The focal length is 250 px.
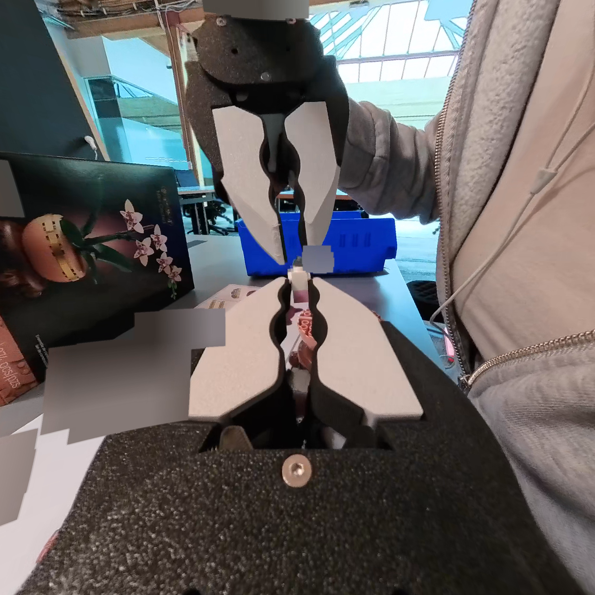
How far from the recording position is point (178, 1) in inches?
127.41

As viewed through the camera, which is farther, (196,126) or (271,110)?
(271,110)

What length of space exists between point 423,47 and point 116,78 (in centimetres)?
517.8

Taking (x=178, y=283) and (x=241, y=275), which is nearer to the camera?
(x=178, y=283)

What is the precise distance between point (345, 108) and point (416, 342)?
247mm

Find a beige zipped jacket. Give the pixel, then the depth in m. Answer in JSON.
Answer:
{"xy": [485, 105], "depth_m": 0.160}

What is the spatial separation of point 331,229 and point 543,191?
1.075 feet

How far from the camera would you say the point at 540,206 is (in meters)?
0.128

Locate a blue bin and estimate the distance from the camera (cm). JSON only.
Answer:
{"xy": [354, 248], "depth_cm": 46.0}

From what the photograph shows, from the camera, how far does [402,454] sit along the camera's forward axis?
55 millimetres

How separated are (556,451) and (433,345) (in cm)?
21.6

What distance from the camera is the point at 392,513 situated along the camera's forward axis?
0.144 feet

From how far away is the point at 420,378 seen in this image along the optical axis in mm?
73

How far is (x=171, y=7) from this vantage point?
3299 millimetres

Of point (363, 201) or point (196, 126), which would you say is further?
point (363, 201)

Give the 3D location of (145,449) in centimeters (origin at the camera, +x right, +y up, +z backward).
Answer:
(-3.5, -3.5, -5.7)

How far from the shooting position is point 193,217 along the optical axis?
10.730ft

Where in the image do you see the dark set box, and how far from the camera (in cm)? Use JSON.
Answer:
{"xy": [96, 241], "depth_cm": 26.5}

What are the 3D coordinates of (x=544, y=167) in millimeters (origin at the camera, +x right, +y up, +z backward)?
(122, 64, -123)

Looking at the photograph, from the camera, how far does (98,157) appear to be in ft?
1.256
